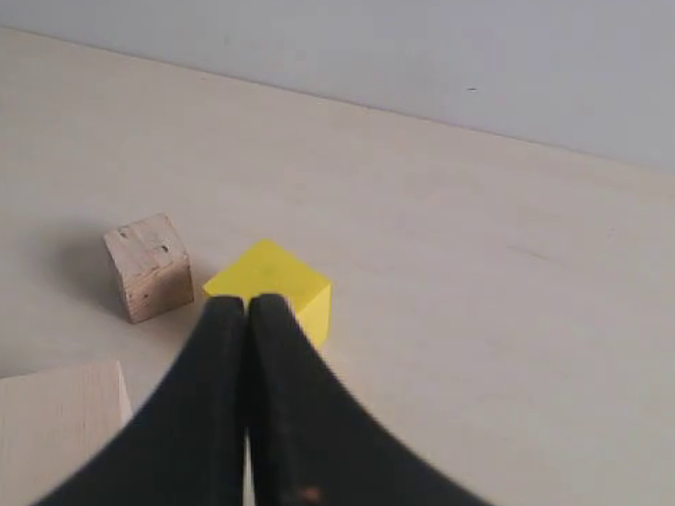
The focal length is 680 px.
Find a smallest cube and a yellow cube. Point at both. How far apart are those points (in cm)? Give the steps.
Smallest cube: at (148, 255), depth ~ 48.2 cm
Yellow cube: at (269, 269), depth ~ 45.1 cm
Offset in the image plane ~ 8.4 cm
Depth offset = 48.2 - 45.1 = 3.1 cm
Total distance = sqrt(offset in the image plane**2 + depth offset**2) = sqrt(8.4**2 + 3.1**2) = 9.0 cm
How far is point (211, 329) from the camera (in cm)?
10.2
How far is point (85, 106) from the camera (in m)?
0.714
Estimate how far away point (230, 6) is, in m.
0.688
